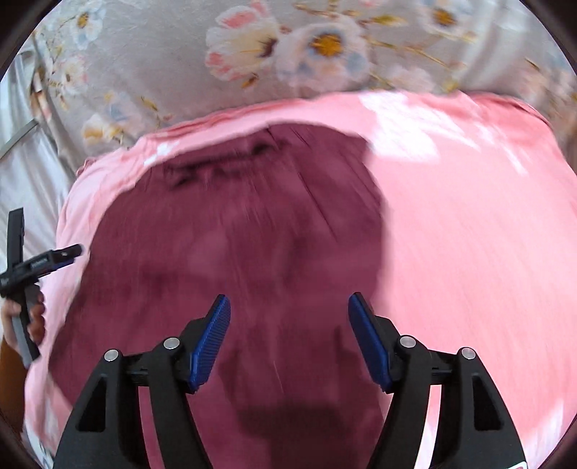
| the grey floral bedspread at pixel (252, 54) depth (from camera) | 34 cm. |
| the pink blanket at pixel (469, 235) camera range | 18 cm. |
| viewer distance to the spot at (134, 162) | 51 cm. |
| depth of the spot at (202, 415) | 13 cm. |
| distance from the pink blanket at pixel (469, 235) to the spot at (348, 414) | 21 cm. |
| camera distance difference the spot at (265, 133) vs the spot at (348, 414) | 24 cm. |
